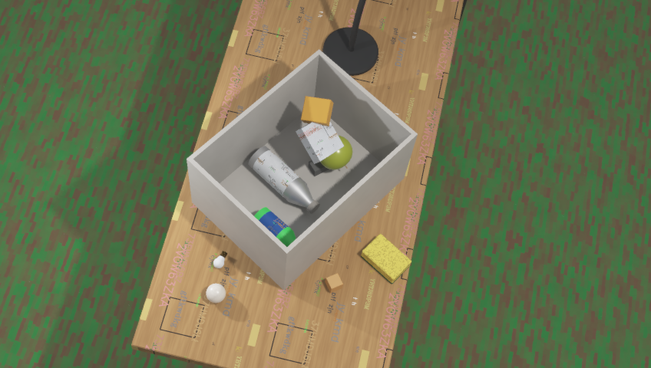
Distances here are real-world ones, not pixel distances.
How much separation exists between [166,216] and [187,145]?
243 millimetres

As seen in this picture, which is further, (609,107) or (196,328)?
(609,107)

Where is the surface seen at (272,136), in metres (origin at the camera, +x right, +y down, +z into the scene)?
(-0.125, -0.114, 2.404)

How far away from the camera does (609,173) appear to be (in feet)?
10.251

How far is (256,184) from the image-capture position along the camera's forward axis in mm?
2358

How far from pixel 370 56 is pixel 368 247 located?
1.705 ft

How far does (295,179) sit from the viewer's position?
2306 millimetres

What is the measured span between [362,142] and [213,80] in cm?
91.7

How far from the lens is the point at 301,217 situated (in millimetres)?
2329

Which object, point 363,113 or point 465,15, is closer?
point 363,113

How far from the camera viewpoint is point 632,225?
305.2 cm

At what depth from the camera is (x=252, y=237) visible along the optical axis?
85.01 inches

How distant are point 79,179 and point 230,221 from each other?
956 mm

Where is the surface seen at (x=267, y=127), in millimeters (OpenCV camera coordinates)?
(-134, -130, 2339)

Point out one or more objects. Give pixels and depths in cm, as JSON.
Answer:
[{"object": "block", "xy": [334, 283], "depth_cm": 223.7}, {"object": "box", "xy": [319, 140], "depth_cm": 223.9}]

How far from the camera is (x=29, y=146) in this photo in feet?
9.948

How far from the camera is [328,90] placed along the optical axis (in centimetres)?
235.2
